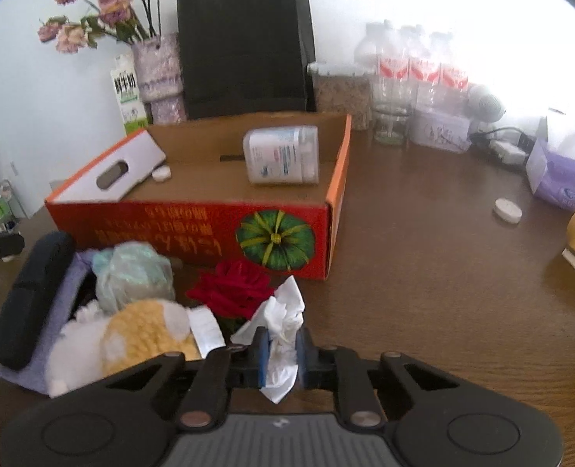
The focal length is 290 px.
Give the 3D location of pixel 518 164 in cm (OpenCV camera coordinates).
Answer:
(42.9, -14.5, 40.2)

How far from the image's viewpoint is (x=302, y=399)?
0.499 feet

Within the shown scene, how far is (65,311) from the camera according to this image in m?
0.18

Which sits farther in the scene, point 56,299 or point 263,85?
point 263,85

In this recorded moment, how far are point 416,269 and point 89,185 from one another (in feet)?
1.30

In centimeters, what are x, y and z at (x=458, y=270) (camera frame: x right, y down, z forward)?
(15.3, 2.9, 22.4)

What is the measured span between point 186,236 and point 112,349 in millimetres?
117

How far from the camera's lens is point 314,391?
6.12 inches

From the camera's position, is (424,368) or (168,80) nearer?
(424,368)

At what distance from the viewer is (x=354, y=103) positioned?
1.559 ft

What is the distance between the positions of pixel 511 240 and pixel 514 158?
26.7 centimetres

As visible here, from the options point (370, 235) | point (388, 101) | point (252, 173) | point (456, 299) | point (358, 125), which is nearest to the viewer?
point (456, 299)

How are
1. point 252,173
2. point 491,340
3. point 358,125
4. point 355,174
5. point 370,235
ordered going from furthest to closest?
point 358,125
point 355,174
point 252,173
point 370,235
point 491,340

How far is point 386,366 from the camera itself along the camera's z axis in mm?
78

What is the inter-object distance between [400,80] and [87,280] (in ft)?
1.85

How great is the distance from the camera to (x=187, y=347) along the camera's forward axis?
136mm

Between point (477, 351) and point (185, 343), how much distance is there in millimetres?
194

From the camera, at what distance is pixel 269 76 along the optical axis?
47.6cm

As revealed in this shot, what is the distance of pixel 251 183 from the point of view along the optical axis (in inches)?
14.14

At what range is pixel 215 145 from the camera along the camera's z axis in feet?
1.38

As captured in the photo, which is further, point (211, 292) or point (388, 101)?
point (388, 101)

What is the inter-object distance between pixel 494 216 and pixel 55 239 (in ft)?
1.56

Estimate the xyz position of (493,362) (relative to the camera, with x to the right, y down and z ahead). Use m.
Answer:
(0.149, 0.086, 0.152)
